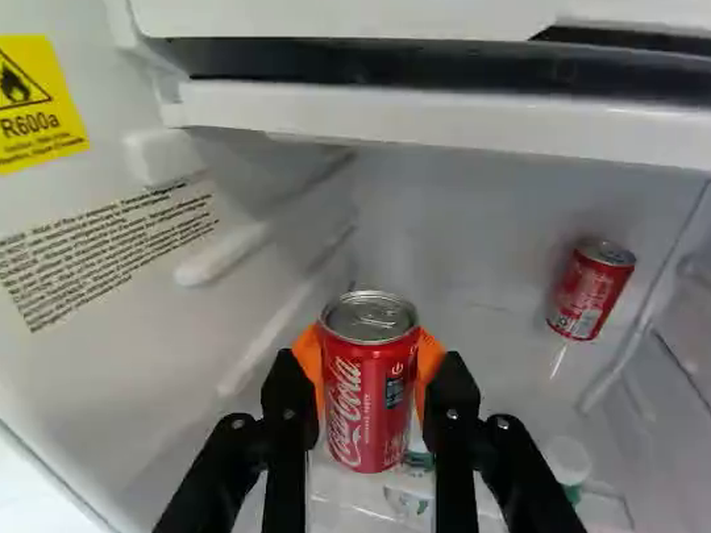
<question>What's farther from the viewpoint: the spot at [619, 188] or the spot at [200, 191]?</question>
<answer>The spot at [619, 188] is farther.</answer>
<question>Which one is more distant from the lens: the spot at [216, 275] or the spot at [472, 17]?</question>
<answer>the spot at [216, 275]</answer>
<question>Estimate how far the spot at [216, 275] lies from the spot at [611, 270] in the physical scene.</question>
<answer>Looks like 14 inches.</answer>
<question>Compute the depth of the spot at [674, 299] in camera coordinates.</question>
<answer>It's 13 inches away.</answer>
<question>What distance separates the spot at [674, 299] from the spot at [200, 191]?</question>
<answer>Estimated: 19 inches.</answer>
